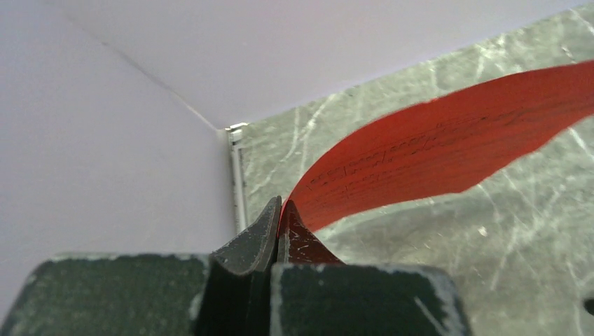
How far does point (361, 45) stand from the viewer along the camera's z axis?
0.438 meters

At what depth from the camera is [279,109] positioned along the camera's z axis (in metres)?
0.546

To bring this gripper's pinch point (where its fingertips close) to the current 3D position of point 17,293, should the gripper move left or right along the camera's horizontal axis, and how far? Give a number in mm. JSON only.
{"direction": "left", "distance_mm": 203}

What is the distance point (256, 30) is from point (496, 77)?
13.59 inches

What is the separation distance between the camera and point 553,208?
35.8 cm

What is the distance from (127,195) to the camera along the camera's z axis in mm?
342

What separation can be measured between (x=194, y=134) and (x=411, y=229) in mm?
371

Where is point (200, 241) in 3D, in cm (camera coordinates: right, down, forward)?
(-13.9, 10.4, 43.8)

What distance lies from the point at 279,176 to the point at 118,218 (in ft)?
0.815

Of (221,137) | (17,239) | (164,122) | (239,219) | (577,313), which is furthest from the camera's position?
(221,137)

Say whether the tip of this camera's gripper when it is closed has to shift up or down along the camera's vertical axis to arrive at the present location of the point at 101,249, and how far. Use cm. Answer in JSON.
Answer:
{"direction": "down", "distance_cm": 6.1}

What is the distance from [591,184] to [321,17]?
0.382 meters

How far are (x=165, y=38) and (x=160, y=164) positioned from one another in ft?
0.539

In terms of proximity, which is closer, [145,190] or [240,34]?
[145,190]

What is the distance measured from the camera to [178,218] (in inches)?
16.15

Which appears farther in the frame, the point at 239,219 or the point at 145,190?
the point at 239,219

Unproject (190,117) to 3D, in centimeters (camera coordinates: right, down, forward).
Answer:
(-17.9, -9.0, 51.3)

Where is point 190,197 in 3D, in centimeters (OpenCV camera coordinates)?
(-15.6, 4.1, 44.9)

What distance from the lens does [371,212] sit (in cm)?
43.2

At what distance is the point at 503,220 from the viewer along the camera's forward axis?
37.3 centimetres

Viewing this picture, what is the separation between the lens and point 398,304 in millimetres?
31

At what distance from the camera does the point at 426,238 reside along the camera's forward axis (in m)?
0.398

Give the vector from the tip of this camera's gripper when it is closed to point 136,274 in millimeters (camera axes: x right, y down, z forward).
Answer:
(-11, -6, -117)

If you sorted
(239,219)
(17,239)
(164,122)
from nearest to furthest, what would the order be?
1. (17,239)
2. (164,122)
3. (239,219)

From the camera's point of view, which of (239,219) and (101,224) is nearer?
(101,224)

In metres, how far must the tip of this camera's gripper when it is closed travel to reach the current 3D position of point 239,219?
0.392

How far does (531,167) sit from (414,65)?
0.222 meters
